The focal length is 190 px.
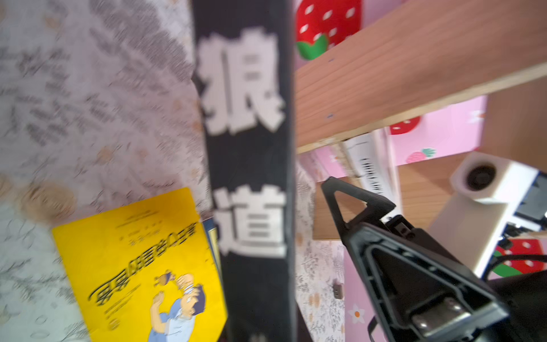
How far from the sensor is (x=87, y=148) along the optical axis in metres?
0.218

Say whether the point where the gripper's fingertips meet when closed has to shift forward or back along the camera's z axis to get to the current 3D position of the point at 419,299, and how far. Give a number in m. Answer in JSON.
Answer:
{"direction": "forward", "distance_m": 0.027}

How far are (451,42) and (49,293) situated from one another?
46.0cm

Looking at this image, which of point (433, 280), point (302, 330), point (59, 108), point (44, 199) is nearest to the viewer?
point (302, 330)

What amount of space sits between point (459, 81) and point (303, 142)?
162 mm

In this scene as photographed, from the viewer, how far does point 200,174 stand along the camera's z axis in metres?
0.330

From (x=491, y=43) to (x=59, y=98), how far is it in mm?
432

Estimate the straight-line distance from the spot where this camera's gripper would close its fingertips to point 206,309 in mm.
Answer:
227

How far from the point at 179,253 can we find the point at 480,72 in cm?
36.4

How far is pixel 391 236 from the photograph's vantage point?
0.118m

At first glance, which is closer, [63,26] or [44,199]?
[44,199]

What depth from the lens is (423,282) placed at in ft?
0.400

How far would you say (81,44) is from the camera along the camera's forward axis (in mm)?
231

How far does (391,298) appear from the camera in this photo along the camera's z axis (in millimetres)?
126

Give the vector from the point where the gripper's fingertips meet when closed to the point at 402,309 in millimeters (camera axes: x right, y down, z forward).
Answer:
(90, 28, 30)

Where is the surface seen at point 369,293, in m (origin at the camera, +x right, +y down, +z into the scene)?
(0.069, 0.070, 0.127)

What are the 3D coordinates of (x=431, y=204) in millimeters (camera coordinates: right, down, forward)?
(405, 56, 466)

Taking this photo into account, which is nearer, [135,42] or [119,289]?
[119,289]

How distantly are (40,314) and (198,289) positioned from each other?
148 mm

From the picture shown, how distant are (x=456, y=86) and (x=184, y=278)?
0.358m

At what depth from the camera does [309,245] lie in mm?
587

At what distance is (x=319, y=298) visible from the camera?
581 millimetres

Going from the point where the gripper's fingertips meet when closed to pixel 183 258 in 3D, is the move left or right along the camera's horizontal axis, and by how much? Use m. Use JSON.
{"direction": "left", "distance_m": 0.110}

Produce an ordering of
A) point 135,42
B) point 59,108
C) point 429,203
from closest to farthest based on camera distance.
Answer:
point 59,108 → point 135,42 → point 429,203

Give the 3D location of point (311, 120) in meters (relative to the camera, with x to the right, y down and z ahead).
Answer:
(0.068, -0.081, 0.283)

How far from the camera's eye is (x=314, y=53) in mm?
514

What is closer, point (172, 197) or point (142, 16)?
point (172, 197)
